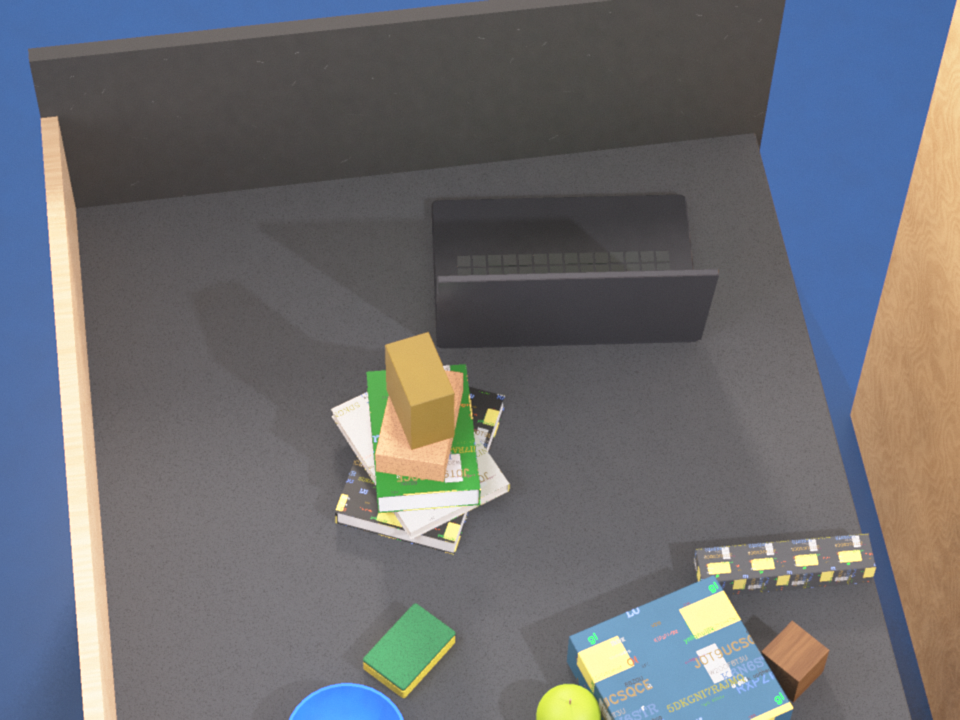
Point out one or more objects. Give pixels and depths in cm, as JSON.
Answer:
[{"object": "laptop", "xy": [567, 249], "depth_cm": 317.2}, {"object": "box", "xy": [787, 564], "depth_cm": 290.3}]

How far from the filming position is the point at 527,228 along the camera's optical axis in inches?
125.55

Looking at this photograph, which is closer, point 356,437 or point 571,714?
point 571,714

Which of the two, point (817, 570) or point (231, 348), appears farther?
point (231, 348)

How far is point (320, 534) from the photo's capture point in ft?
9.706

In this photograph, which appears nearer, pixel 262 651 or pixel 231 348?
pixel 262 651

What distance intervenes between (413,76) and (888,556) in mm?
1201

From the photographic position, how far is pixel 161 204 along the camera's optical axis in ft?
10.551

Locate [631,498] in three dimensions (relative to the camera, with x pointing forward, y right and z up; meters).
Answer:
(2.991, 0.178, -0.163)

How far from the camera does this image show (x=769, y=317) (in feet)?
10.286

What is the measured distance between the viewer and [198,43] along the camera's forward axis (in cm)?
298.5

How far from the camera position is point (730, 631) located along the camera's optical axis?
282.7 centimetres

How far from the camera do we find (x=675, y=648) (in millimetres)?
2814

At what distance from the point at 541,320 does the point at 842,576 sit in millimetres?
465

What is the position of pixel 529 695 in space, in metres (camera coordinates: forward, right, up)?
(2.849, 0.055, -0.375)

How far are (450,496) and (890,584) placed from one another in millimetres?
1119

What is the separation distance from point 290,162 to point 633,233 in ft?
1.441

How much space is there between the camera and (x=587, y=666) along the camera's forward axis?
9.189ft
